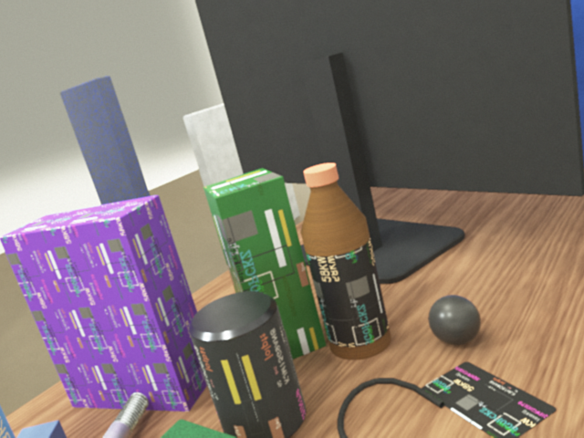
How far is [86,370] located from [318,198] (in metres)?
0.292

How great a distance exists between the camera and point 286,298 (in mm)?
497

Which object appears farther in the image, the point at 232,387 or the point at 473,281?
the point at 473,281

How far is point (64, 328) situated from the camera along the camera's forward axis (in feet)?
1.583

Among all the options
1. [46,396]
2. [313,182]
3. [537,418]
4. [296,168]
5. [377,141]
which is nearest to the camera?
[537,418]

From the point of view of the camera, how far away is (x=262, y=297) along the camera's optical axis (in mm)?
412

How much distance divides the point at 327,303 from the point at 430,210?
1.374ft

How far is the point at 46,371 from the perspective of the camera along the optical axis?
1.976 meters

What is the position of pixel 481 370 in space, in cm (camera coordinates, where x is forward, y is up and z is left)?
(43.3, -12.8, -16.0)

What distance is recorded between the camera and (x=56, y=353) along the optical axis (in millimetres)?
500

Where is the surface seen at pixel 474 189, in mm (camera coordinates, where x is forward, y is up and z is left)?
(569, 33, -203)

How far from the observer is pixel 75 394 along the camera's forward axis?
0.514 meters

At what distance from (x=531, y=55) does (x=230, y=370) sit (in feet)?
1.269

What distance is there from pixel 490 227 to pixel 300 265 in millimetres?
348

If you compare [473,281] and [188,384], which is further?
[473,281]

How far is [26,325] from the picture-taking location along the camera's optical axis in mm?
2515

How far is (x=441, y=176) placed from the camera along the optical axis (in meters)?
0.597
